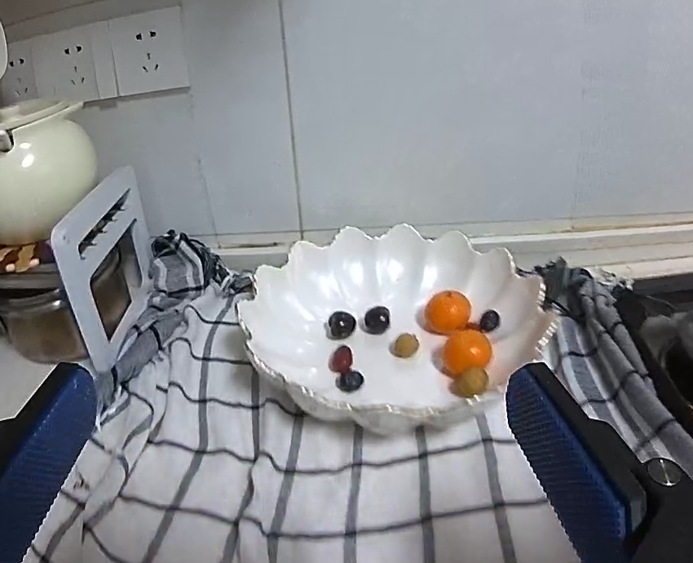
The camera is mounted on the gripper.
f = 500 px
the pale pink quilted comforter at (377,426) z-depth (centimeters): pale pink quilted comforter not found
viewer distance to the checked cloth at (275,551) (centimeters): 30.7
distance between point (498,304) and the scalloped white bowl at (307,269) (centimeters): 20.3
